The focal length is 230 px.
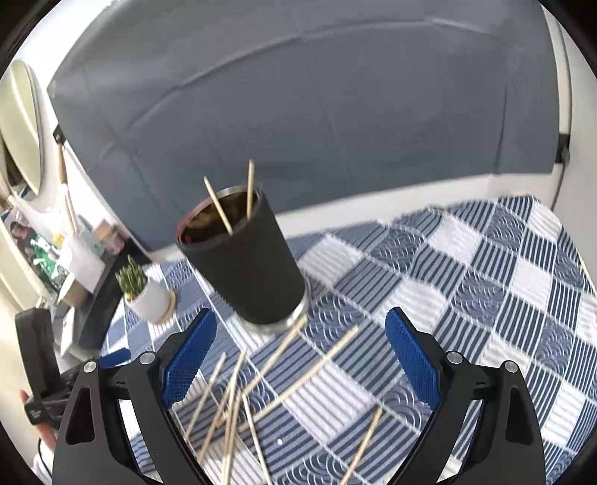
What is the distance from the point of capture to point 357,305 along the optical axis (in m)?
0.28

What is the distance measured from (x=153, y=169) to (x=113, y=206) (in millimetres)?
213

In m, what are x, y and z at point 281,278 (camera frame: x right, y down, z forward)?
(-0.017, 0.034, 0.257)

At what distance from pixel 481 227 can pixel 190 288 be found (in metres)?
0.53

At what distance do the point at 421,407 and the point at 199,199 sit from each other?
50.5cm

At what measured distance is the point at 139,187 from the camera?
1.369ft

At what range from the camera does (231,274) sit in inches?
8.50

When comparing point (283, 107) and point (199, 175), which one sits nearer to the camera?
point (283, 107)

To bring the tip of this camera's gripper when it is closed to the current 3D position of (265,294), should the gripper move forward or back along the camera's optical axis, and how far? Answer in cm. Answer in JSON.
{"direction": "forward", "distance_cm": 12.0}

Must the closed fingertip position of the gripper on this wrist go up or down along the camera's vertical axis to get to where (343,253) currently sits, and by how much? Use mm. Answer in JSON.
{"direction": "up", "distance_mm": 29}

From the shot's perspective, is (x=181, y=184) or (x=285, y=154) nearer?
(x=285, y=154)

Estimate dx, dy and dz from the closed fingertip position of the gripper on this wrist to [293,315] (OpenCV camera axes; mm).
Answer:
(-6, 50, 162)

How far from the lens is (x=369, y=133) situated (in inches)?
12.94

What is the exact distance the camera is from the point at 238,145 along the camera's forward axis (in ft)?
1.17

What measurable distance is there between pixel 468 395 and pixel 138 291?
436mm

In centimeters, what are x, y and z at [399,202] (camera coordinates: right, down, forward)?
(19.3, -8.8, 39.8)

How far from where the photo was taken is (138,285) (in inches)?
12.80

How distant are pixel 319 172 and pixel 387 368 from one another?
0.33 m

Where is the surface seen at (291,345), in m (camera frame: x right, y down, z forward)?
(-0.008, 0.121, 0.272)

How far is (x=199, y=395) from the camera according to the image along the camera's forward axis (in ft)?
0.81

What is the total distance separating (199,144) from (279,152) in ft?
0.48

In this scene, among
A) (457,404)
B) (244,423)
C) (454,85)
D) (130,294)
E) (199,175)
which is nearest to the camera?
(457,404)

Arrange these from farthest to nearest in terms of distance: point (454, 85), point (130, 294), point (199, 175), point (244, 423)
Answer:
point (199, 175) > point (130, 294) > point (454, 85) > point (244, 423)

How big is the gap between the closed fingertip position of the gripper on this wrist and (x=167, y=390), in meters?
0.09

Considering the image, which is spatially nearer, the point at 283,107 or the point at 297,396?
the point at 297,396

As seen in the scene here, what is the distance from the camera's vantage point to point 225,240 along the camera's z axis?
0.627 feet

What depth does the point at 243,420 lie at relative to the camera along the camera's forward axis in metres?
0.21
